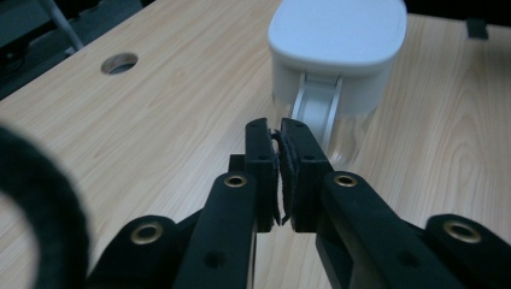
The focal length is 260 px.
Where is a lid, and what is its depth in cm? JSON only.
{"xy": [342, 33], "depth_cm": 13.8}
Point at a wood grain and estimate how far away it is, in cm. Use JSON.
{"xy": [137, 129], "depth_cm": 26.9}
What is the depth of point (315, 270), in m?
0.174
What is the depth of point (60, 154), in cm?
25.7
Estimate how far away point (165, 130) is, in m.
0.265
